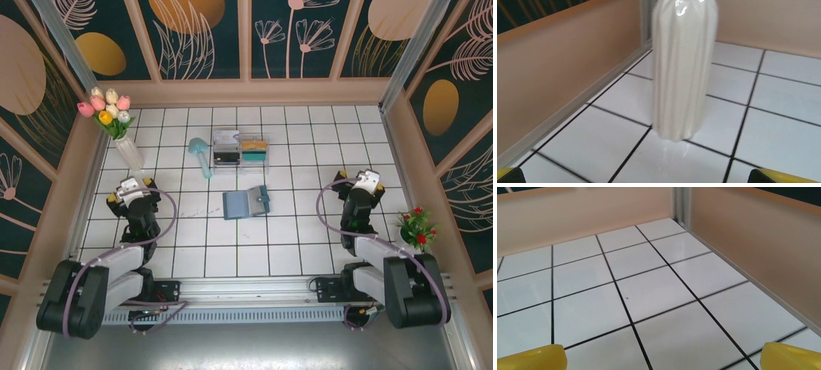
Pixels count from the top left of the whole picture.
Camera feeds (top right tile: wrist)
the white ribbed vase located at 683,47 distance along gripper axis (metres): 0.130
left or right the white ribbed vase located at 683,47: right
